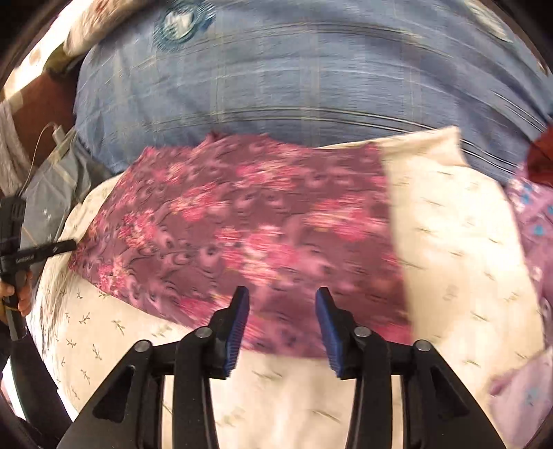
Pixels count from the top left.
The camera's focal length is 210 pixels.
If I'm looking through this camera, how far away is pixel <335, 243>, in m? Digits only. 0.185
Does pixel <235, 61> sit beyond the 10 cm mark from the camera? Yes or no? yes
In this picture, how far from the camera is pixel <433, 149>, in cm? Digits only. 22.1
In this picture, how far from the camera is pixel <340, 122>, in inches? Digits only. 10.2
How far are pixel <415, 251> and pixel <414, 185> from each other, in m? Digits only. 0.091
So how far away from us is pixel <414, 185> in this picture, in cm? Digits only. 21.7
